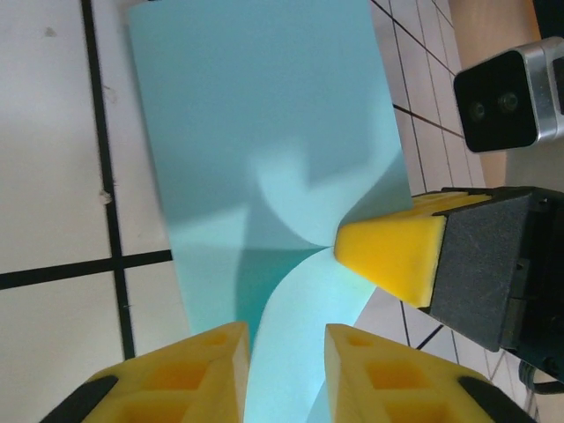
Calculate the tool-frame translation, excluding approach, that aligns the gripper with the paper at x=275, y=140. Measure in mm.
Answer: 4 to the left, then 38 up
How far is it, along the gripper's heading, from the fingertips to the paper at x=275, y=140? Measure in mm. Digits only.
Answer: 64
